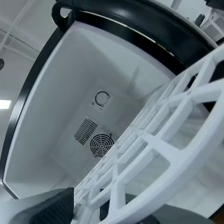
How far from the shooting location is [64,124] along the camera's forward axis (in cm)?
30.8

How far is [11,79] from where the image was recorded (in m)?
1.750

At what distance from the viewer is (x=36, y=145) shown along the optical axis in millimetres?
208

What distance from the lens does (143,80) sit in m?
0.180

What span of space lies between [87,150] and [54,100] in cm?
21.2

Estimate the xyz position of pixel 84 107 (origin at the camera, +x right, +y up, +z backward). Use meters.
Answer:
(-0.089, 0.015, -0.337)

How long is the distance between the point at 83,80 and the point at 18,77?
276.3cm

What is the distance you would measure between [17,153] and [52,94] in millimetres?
147

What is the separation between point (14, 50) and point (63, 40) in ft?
7.945

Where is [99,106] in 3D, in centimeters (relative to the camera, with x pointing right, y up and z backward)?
(-3.9, 1.8, -33.5)

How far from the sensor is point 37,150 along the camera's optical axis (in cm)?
22.4

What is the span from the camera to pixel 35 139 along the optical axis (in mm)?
194

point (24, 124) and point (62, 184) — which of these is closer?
point (24, 124)

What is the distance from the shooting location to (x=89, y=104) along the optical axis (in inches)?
13.25

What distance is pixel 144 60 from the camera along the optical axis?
13.1 cm

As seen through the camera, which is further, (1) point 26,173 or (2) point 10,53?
(2) point 10,53
